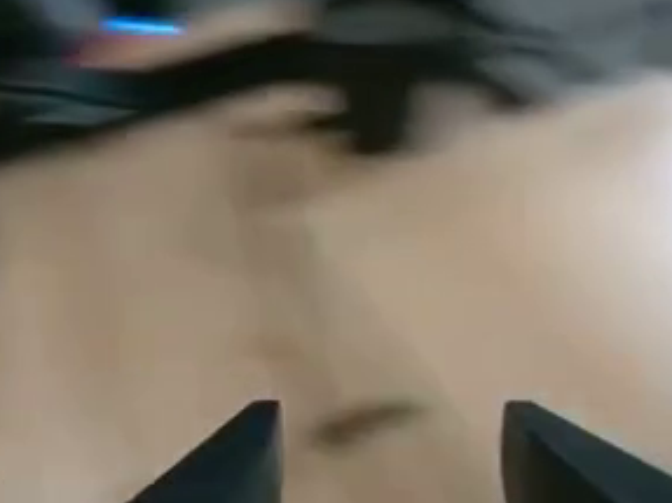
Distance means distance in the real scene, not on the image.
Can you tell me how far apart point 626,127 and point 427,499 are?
36.0 centimetres

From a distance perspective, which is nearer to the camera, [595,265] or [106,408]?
[106,408]

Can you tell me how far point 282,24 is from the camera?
0.733 meters

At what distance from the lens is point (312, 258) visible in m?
0.496

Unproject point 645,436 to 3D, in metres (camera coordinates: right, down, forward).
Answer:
(0.152, 0.091, 0.370)

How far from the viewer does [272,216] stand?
53.3 cm

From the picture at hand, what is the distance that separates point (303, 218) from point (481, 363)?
0.574 ft

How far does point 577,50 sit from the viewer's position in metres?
2.534

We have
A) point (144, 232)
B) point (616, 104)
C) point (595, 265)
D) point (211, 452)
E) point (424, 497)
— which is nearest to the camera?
point (211, 452)

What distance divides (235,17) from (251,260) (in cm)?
35.9

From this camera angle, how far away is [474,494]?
353 mm

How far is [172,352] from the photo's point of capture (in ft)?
1.451

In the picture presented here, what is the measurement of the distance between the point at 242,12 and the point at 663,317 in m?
0.523

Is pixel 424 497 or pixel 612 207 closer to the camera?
pixel 424 497

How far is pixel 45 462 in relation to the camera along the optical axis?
1.273 feet

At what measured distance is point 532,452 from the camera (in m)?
0.089

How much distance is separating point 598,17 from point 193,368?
8.597 feet

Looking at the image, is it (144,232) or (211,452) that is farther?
(144,232)

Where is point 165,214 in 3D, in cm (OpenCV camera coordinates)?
(-12.1, -2.6, 54.7)

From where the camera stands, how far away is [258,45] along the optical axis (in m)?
0.702

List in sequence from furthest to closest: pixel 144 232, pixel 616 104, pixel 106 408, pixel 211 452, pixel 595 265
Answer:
pixel 616 104 > pixel 144 232 > pixel 595 265 > pixel 106 408 > pixel 211 452

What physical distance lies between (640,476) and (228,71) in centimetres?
63.4

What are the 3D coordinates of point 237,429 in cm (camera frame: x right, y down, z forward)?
(-1.2, 2.2, 9.5)
